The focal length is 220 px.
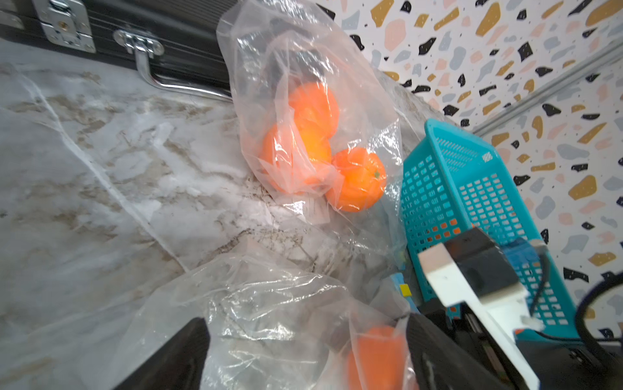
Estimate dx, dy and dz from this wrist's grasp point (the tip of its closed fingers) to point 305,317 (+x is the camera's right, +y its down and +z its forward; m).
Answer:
(-0.002, 0.056, 0.122)

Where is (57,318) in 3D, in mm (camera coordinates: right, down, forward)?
(-156, 67, 136)

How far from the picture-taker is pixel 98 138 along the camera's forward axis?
179 mm

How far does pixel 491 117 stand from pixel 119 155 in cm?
98.1

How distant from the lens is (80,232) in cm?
15.5

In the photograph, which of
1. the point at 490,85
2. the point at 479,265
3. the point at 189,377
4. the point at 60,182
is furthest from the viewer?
the point at 490,85

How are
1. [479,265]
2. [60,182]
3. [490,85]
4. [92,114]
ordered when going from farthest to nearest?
1. [490,85]
2. [92,114]
3. [60,182]
4. [479,265]

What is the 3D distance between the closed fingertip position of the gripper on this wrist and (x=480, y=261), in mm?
108

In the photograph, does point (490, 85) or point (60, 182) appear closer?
point (60, 182)

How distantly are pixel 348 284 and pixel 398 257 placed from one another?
0.105 m

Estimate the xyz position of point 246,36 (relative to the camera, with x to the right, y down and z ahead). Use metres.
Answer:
(-0.052, -0.132, 0.186)

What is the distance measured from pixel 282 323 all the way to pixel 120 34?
0.267 m

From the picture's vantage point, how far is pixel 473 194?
1.478 feet

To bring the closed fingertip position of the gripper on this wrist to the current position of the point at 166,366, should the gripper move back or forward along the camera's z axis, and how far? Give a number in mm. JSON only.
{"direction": "back", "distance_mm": 27}

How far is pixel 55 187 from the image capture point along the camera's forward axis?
156 mm

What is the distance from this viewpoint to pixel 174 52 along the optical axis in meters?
0.204

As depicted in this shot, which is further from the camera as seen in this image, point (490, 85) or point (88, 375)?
point (490, 85)

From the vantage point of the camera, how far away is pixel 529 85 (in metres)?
0.642

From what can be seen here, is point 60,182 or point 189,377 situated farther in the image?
point 60,182

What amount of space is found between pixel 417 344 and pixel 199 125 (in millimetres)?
248

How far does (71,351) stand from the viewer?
13.4 centimetres

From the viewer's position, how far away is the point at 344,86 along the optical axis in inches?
8.55

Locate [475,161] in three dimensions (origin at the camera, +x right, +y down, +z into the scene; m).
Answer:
(0.335, -0.078, 0.434)

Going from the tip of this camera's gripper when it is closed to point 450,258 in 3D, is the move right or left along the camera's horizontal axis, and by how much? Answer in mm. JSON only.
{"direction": "right", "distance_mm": 91}

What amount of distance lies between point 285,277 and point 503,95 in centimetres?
85.4

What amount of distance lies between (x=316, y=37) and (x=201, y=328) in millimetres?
226

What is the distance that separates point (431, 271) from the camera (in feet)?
0.464
